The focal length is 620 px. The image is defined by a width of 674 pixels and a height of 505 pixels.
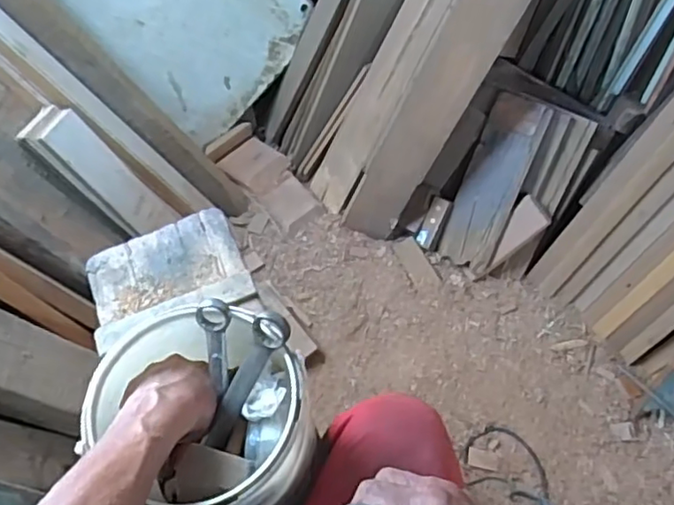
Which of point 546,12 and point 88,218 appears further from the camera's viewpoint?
point 546,12

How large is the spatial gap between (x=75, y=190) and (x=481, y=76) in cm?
77.8

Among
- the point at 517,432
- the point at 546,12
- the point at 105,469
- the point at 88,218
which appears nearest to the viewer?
the point at 105,469

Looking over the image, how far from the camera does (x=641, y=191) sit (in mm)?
1158

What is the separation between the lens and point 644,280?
4.026 ft

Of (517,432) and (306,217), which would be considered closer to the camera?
(517,432)

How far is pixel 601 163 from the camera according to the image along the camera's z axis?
1.394 meters

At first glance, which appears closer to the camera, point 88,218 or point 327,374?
point 88,218

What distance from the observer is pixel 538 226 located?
1.330 metres

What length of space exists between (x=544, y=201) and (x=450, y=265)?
254 mm

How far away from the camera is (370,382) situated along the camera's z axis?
1.347 metres

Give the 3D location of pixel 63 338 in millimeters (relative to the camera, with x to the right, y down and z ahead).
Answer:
(-442, 139, 1026)

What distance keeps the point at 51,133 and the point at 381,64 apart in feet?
2.163

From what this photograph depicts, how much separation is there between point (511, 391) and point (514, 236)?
336 millimetres

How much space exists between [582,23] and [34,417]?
4.564ft

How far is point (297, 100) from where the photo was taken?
151.0cm

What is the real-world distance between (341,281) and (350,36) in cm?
53.2

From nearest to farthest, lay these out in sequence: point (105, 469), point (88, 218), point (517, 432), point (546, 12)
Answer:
point (105, 469), point (88, 218), point (517, 432), point (546, 12)

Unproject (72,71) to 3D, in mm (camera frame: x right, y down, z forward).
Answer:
(-490, -336, 1170)

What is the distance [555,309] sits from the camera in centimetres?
140.9

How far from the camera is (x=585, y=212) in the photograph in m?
1.273

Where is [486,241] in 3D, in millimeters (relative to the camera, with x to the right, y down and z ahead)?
(333, -26, 1377)

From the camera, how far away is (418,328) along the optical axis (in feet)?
4.543
